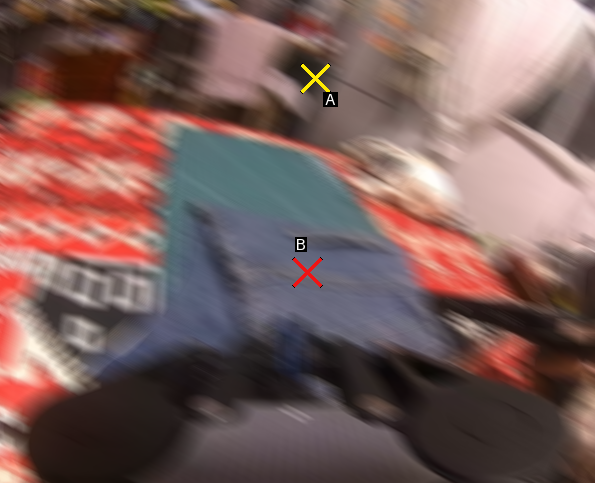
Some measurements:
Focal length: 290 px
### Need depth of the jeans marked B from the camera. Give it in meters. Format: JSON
{"estimate_m": 0.221}

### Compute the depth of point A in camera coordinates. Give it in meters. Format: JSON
{"estimate_m": 1.501}

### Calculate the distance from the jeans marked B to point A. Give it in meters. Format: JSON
{"estimate_m": 1.631}

